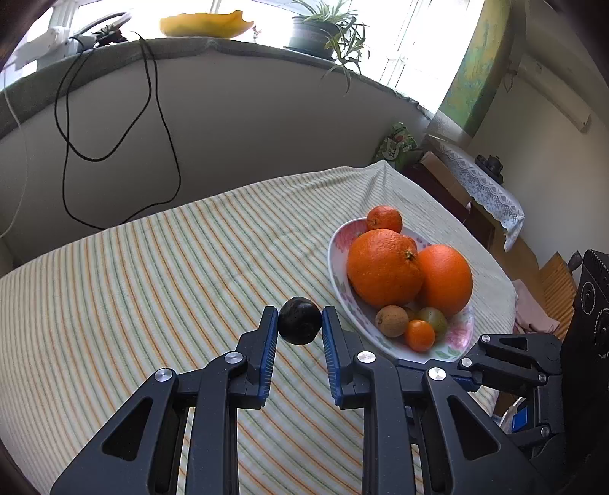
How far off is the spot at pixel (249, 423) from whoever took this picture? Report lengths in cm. It's about 12.1 cm away.
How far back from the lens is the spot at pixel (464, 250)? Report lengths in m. 0.345 m.
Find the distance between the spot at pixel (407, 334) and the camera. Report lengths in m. Somewhere near 0.163 m.
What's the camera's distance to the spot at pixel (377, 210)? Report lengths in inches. I'd estimate 9.0 in.
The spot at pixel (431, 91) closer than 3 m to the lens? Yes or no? Yes
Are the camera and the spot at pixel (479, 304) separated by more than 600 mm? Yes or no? No
